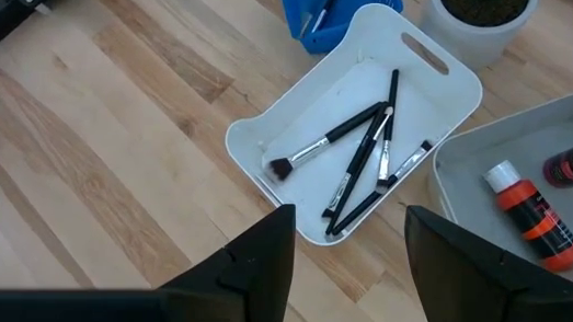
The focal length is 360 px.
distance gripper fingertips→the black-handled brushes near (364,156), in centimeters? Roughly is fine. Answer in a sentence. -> The black-handled brushes near (364,156) are located 25 cm from the end effector's fingertips.
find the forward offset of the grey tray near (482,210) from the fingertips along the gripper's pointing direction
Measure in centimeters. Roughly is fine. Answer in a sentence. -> Along the tool axis, the grey tray near (482,210) sits beyond the tool tip by 21 cm.
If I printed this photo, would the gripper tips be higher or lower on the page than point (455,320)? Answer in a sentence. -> The gripper tips are higher in the photo.
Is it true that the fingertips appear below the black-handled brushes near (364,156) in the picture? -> Yes.
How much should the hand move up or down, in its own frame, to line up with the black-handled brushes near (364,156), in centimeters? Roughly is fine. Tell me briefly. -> Shift 7 cm down.
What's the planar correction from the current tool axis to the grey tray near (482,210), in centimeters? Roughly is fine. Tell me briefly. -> Go 15 cm right and 11 cm down.
